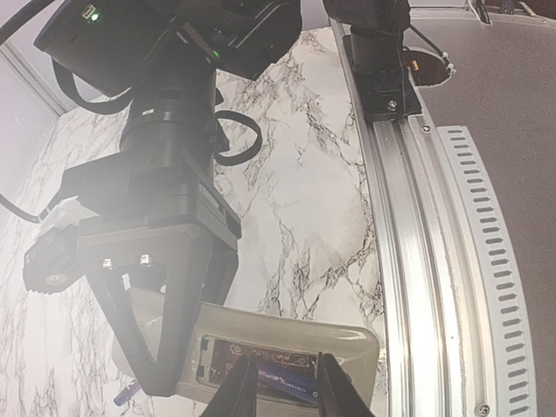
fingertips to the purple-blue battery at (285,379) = left 0.0 centimeters / down 1.9 centimeters / forward 0.7 centimeters
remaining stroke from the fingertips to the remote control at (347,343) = 1.7 centimeters
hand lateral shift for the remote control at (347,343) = right 2.6 centimeters
